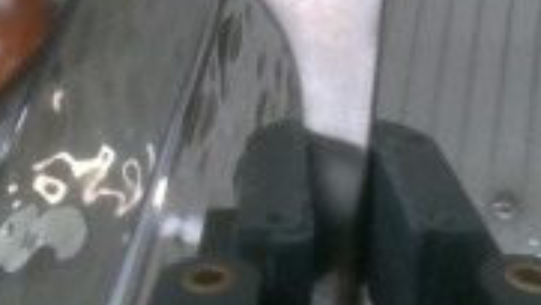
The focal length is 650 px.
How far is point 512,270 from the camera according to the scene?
6.9 centimetres

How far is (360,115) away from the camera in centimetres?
9.1

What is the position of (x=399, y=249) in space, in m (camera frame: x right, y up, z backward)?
(0.015, -0.012, -0.078)

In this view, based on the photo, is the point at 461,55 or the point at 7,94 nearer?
the point at 461,55

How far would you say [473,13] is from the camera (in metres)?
0.225

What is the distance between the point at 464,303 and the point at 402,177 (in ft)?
0.058

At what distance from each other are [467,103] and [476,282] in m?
0.154

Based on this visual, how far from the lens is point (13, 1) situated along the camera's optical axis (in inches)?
9.76

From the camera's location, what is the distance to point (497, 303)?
64mm

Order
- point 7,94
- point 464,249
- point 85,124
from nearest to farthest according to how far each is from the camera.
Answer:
point 464,249 → point 85,124 → point 7,94

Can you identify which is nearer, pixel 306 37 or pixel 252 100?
pixel 306 37

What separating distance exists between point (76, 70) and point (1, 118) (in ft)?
0.316

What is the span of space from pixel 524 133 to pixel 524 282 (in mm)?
151

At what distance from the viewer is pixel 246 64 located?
18.4cm

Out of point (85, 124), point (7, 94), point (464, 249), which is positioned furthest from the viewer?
point (7, 94)

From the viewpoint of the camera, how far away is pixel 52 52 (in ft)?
0.559

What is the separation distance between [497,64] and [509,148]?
3.0cm

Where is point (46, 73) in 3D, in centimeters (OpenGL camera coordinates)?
(-5.8, 2.1, -16.9)

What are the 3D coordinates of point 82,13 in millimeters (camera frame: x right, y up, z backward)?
(-52, 38, -178)

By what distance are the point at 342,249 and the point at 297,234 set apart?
2.4 centimetres

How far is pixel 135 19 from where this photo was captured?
0.664 ft

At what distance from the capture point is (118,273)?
0.221 metres

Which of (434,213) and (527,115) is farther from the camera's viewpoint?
(527,115)
